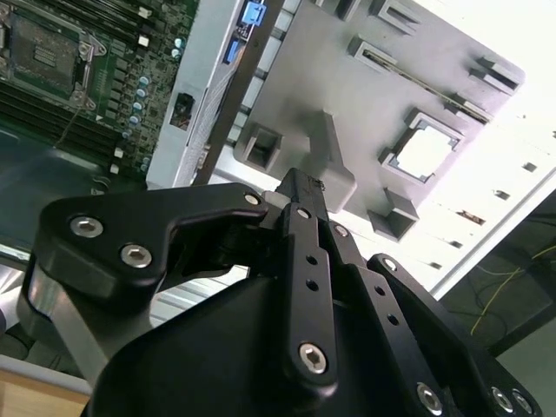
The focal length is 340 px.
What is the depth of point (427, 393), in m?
0.065
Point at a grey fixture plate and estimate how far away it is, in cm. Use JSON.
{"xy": [314, 77], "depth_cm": 32.9}
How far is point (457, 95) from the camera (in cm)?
32.8
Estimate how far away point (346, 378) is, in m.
0.070
